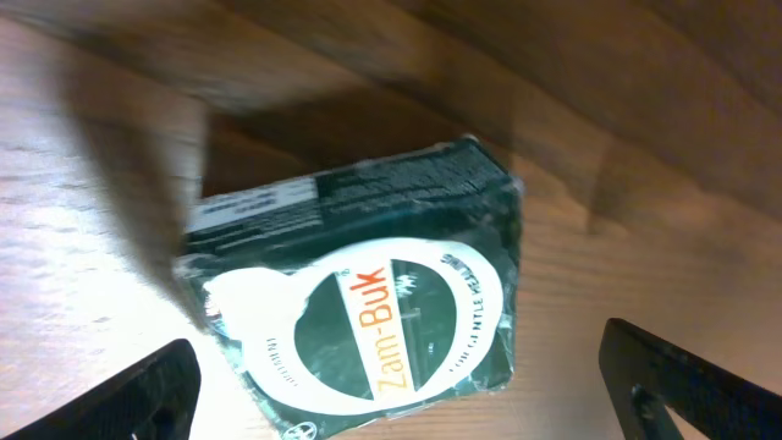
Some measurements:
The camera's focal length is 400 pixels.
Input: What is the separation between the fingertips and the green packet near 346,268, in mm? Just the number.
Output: 35
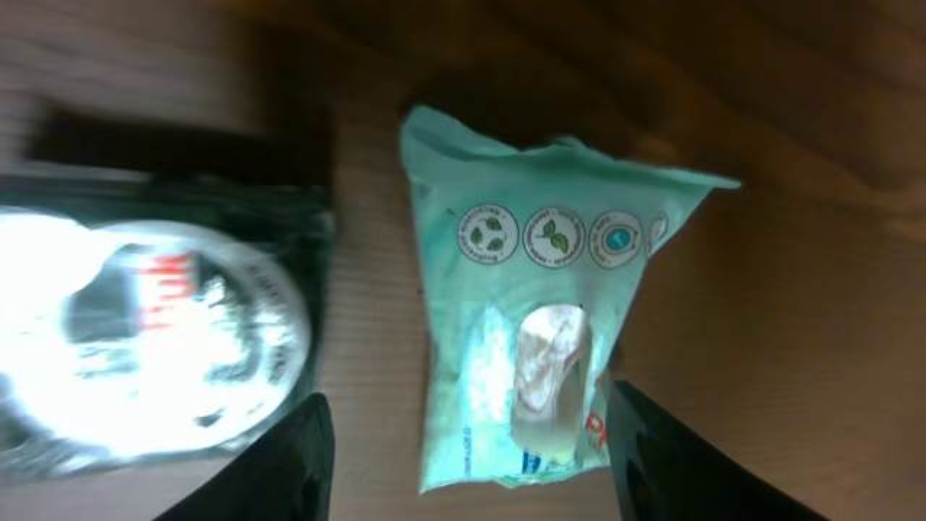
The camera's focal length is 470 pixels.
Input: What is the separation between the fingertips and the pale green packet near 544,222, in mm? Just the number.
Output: 58
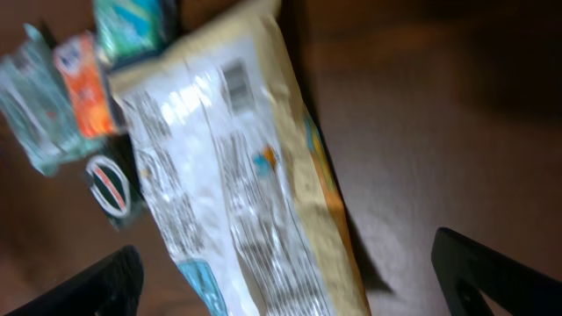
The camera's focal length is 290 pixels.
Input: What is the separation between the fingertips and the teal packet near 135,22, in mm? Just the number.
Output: 167
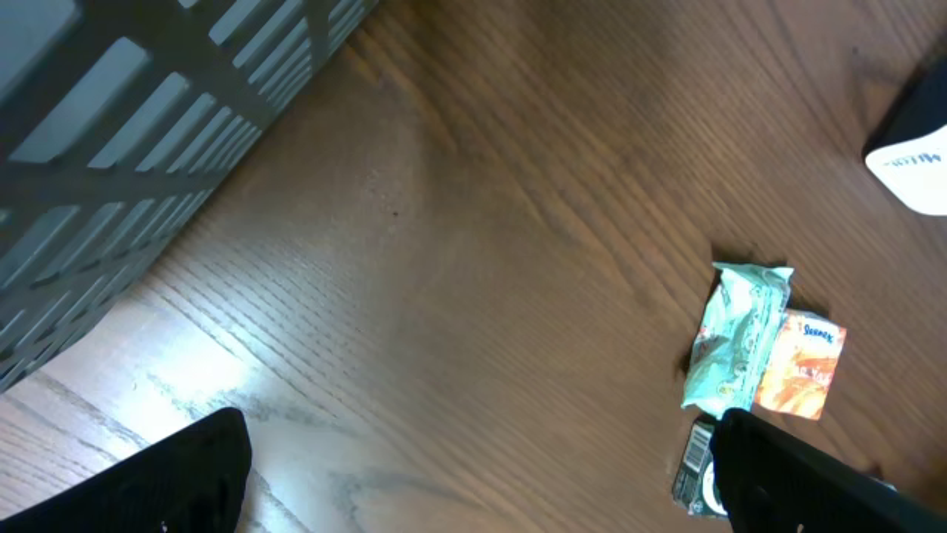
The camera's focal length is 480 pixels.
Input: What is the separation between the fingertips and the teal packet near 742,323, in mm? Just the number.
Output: 300
